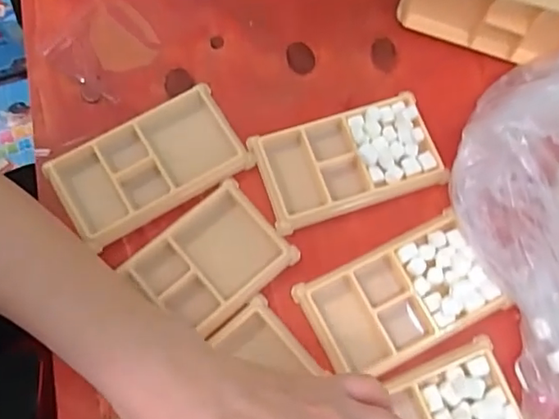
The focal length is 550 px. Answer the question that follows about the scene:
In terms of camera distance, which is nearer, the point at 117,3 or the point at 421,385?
the point at 421,385

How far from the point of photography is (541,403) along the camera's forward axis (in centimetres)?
34.8

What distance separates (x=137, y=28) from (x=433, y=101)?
259 mm

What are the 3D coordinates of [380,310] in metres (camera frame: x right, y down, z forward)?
(0.070, 0.070, 0.378)

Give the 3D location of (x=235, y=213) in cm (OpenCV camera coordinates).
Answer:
(-3.2, 0.3, 40.5)

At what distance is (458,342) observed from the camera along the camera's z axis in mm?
387

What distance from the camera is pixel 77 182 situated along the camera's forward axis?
0.409 meters

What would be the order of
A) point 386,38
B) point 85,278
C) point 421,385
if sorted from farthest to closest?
point 386,38
point 421,385
point 85,278

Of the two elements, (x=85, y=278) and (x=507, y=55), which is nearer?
(x=85, y=278)

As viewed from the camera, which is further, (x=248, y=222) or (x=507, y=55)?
(x=507, y=55)

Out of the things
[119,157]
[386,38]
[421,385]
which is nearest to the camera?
[421,385]

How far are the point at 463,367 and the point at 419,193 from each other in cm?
13.1

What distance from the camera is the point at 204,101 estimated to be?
1.395 feet

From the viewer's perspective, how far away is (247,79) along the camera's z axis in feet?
1.434

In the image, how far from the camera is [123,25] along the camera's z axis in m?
0.467

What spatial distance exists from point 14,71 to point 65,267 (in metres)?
0.697

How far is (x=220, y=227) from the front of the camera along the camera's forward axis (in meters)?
0.400

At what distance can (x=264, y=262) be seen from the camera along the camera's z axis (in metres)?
0.383

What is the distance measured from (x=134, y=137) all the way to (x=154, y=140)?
0.015 meters

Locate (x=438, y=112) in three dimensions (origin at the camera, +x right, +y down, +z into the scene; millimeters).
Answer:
(131, -80, 451)

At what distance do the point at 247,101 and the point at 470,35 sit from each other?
19.0 cm

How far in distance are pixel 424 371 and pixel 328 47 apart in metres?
0.264

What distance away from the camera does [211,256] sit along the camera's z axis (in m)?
0.388
